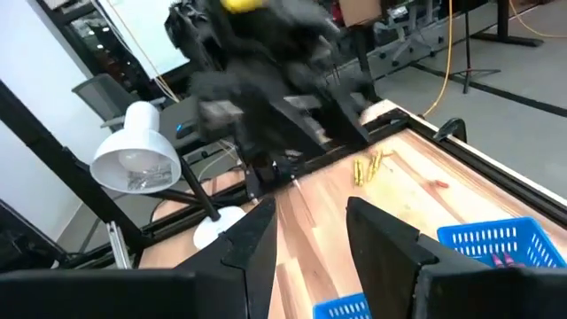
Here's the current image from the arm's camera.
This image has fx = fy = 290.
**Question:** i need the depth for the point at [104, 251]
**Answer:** Depth: 72.4 cm.

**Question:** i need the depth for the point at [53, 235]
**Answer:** Depth: 261.2 cm.

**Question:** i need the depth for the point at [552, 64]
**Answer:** Depth: 211.3 cm.

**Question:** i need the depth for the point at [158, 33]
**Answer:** Depth: 276.9 cm.

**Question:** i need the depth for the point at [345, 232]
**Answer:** Depth: 52.2 cm.

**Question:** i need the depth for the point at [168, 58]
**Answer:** Depth: 289.3 cm.

